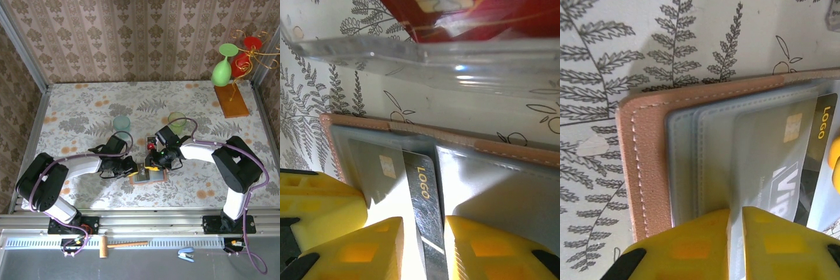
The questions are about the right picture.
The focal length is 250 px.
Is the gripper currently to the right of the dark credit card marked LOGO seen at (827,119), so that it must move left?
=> no
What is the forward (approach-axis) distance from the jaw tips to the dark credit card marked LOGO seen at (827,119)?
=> 0.038 metres
